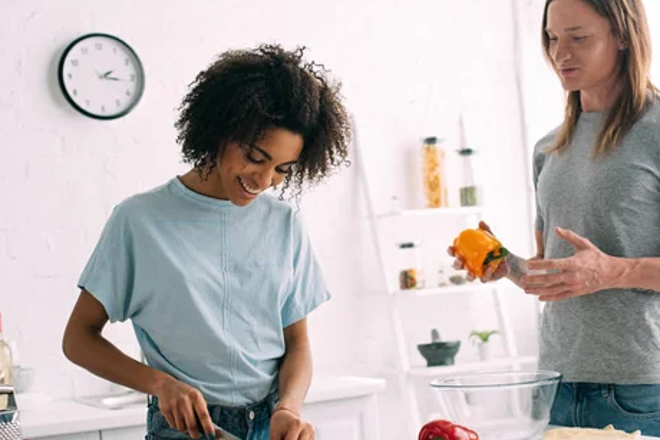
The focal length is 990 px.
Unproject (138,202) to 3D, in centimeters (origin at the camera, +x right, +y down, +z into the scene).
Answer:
(-37, -3, 195)

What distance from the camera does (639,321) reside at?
206 centimetres

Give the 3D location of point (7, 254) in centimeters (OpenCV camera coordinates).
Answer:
(-114, 12, 353)

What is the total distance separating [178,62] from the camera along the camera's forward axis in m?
3.88

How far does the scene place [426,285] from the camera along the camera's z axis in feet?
14.1

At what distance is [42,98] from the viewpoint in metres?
3.63

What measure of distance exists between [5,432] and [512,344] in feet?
9.17

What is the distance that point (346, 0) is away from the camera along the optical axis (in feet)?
14.0

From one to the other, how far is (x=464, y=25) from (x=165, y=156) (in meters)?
1.58

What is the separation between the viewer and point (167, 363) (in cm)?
193

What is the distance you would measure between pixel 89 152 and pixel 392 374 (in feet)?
5.07

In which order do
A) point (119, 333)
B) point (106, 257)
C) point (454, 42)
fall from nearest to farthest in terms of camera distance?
1. point (106, 257)
2. point (119, 333)
3. point (454, 42)

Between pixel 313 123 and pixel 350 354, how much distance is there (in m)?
2.36

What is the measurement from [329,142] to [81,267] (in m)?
1.92

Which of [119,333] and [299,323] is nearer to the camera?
[299,323]

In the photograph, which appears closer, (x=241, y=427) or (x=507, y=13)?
(x=241, y=427)

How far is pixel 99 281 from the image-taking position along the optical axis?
6.19 ft

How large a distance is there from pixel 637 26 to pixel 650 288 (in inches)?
23.0

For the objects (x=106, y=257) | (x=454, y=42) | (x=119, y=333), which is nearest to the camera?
(x=106, y=257)

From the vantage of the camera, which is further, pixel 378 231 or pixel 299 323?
pixel 378 231

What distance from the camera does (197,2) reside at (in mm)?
3929

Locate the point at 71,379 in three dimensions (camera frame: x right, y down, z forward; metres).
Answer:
(-0.93, 0.57, 3.59)

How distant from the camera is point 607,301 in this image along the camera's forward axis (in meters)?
2.09
